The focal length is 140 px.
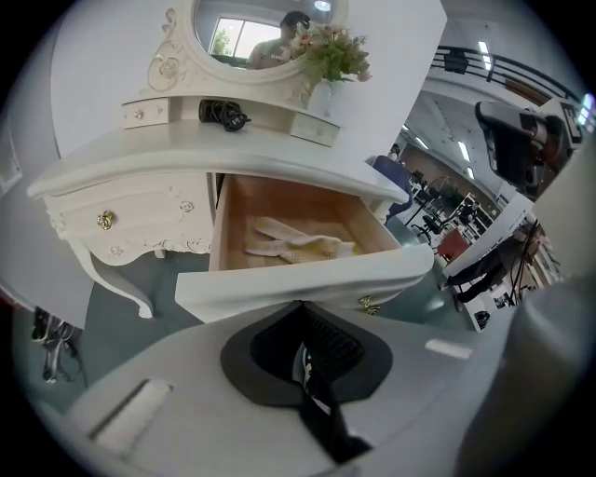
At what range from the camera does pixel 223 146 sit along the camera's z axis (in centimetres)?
17.5

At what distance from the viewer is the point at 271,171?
19.0 cm

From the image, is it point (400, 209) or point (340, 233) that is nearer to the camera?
point (340, 233)

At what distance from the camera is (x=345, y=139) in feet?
1.936

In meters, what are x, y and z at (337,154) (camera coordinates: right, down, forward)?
(0.121, -0.262, 0.413)

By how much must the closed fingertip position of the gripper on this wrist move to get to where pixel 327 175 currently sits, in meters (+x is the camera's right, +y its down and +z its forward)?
(0.036, -0.149, 0.106)

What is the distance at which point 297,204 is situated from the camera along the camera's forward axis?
351 millimetres

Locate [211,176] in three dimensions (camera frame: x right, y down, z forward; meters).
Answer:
(-0.137, -0.091, 0.189)

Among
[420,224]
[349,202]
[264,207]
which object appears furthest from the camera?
[420,224]

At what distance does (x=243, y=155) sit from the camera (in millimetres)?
168

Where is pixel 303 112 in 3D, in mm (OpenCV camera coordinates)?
(9, -371, 346)

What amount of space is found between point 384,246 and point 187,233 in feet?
1.308

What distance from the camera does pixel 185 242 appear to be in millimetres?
250

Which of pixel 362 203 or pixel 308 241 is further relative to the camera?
pixel 362 203

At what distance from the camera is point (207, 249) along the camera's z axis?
0.931 feet

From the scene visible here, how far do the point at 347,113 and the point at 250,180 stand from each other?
56.9 cm

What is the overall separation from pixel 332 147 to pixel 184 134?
19.02 inches

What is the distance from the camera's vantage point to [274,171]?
0.191m

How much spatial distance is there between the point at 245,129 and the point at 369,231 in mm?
406

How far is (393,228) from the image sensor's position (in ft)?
6.766

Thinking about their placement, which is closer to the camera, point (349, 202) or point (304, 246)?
point (304, 246)

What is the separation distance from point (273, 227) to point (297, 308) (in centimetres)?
17.2

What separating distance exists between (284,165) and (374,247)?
0.801 feet

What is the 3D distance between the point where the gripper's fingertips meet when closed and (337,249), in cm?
15.0

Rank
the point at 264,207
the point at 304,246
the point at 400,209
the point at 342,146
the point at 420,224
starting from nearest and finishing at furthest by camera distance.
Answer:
the point at 304,246 → the point at 264,207 → the point at 342,146 → the point at 400,209 → the point at 420,224

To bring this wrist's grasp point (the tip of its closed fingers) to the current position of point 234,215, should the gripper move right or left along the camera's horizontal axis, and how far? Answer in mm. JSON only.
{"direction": "left", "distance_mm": 135}
